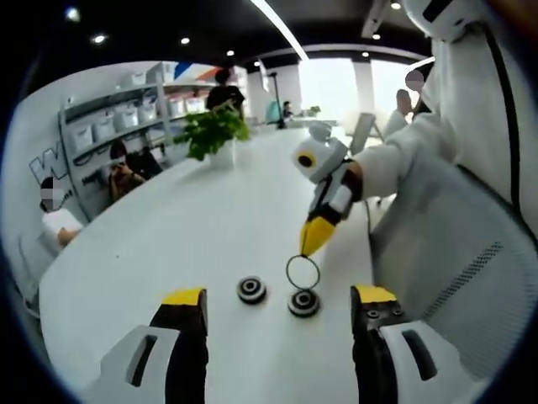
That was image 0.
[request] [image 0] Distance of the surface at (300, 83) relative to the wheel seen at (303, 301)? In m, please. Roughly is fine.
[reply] 5.30 metres.
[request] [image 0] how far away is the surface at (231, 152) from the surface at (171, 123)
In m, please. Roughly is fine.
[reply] 2.37 metres.
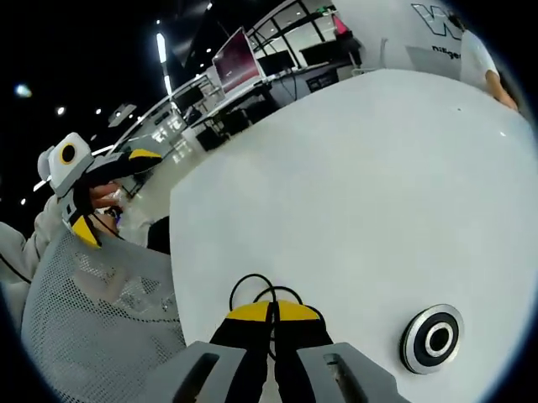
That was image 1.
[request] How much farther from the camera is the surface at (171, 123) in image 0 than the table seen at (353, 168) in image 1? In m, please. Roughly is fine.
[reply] 2.16 metres.
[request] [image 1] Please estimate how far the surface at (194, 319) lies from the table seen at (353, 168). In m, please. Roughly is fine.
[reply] 0.23 metres.
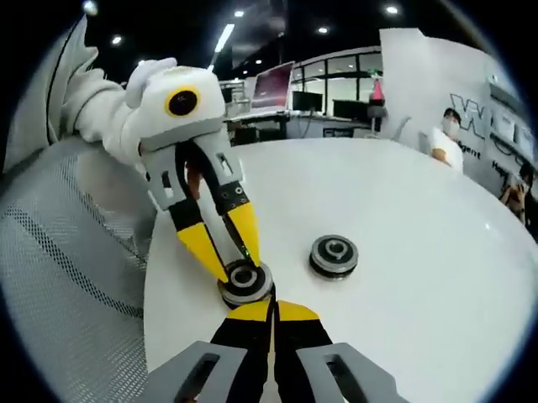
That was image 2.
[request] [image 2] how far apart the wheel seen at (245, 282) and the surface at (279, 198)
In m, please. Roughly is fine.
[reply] 0.16 metres.
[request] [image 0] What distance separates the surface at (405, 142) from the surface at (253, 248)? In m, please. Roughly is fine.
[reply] 0.36 metres.
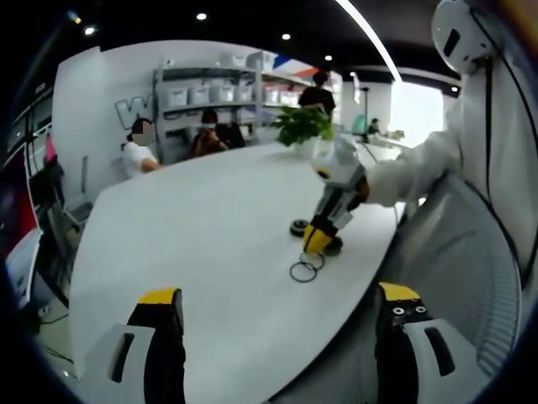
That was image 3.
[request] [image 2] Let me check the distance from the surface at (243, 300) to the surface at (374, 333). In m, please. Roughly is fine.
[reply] 0.10 metres.
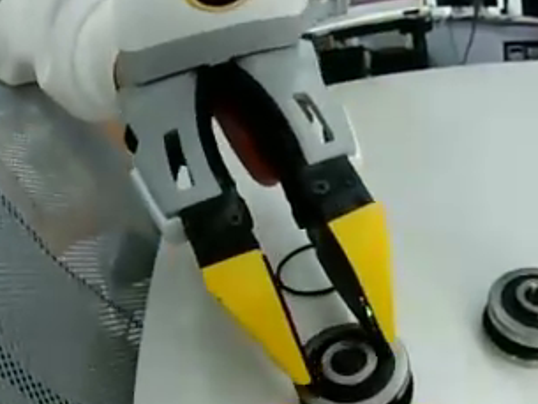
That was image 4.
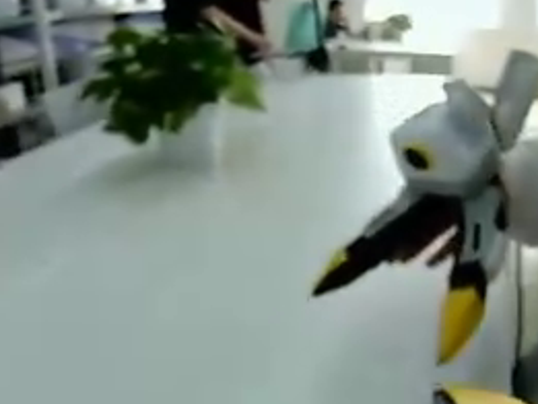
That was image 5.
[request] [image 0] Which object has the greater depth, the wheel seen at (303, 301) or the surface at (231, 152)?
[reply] The surface at (231, 152).
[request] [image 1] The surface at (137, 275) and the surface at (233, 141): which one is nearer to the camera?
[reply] The surface at (137, 275).
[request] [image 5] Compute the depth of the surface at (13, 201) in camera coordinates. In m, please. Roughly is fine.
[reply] 0.78 metres.
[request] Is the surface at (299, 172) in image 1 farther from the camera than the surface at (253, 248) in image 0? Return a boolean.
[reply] False
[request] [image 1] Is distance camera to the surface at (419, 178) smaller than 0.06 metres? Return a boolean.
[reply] False
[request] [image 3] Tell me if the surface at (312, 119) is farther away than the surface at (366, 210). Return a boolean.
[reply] True
